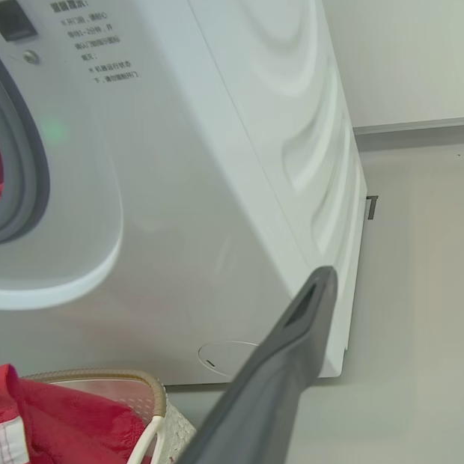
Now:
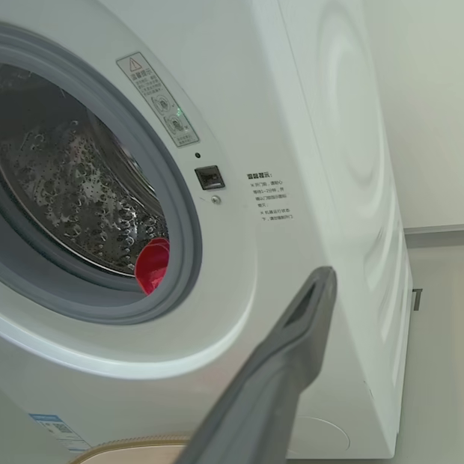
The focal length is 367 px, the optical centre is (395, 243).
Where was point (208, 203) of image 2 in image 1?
[22, 64]
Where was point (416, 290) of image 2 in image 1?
[370, 197]
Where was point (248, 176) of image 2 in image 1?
[53, 7]
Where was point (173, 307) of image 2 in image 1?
[30, 223]
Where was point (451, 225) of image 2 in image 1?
[411, 123]
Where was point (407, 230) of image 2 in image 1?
[358, 129]
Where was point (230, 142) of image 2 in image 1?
out of view
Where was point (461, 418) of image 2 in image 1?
[415, 331]
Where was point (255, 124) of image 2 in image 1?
out of view
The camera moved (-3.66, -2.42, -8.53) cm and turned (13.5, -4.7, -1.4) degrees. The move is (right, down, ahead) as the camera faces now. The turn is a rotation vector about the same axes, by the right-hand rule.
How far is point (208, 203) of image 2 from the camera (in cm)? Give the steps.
Same point in image 1: (22, 64)
Lens distortion: too large to triangulate
Estimated depth ≈ 33.2 cm
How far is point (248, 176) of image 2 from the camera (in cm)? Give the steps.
Same point in image 1: (53, 7)
Lens distortion: too large to triangulate
Estimated depth ≈ 29.4 cm
